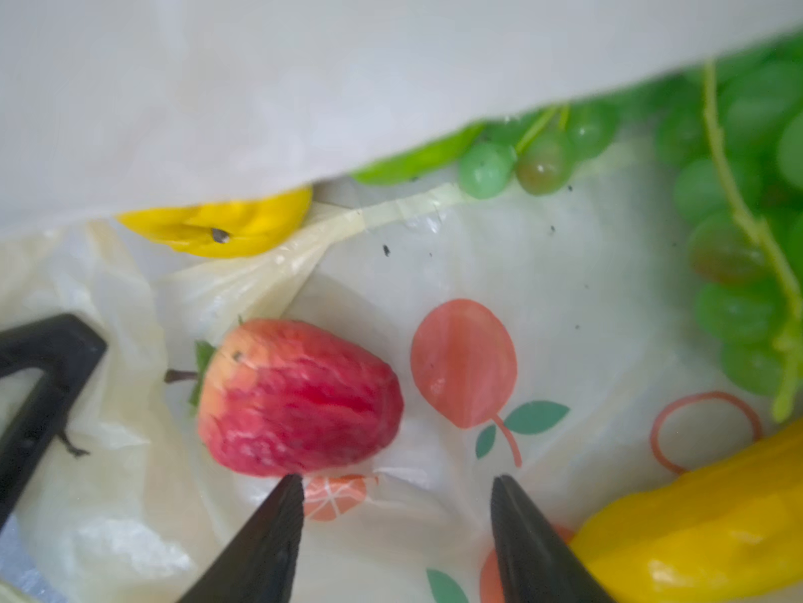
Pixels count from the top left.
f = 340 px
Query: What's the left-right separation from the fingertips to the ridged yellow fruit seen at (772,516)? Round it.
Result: Measured left/right from the fingertips, the ridged yellow fruit seen at (772,516) sits 10 cm to the right.
